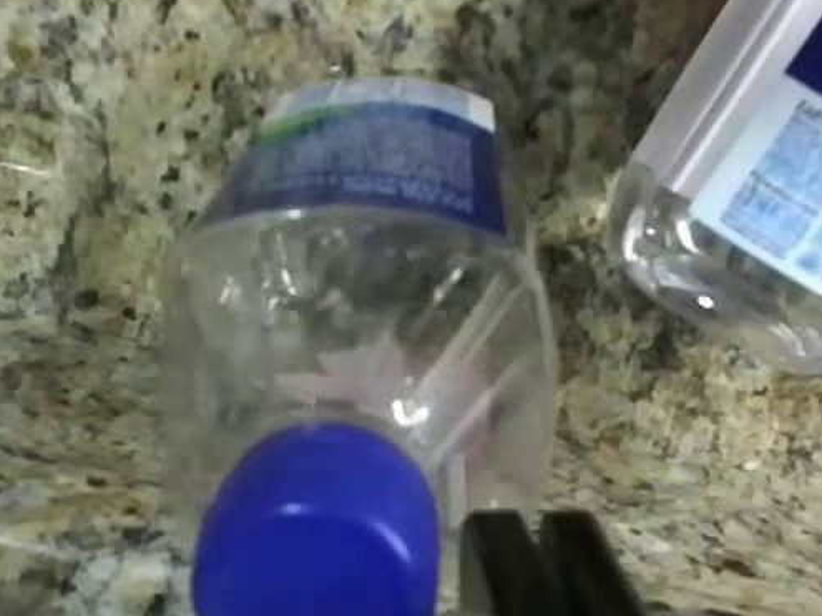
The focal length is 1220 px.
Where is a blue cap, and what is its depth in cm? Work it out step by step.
Pixel: (314, 552)
Endpoints: (192, 562), (439, 527)
Apparent size = √((439 - 192)² + (562 - 527)²) = 249 px
Real size ≈ 2.9 cm
Distance = focal length · real size / apparent size = 1220 · 2.9 / 249 = 14.2 cm
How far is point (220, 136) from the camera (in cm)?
30.0
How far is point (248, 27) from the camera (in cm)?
28.8
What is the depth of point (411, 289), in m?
0.172
